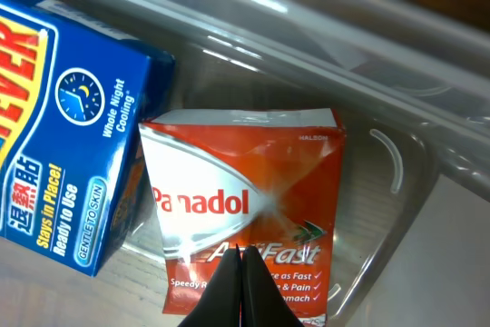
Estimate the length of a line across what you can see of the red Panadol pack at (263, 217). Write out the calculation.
Actual span ~ 6.8 cm
Edge pixels: (158, 217), (334, 217)
Apparent span = 334 - 158 = 176 px
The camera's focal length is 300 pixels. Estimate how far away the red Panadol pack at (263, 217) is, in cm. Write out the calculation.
Depth = focal length * actual span / apparent span = 300 * 6.8 / 176 = 11.6 cm
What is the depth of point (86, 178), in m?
0.125
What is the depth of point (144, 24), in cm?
13.1
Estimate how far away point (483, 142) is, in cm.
12.3
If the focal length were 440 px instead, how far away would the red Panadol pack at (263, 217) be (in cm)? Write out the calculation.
Depth = focal length * actual span / apparent span = 440 * 6.8 / 176 = 17.0 cm
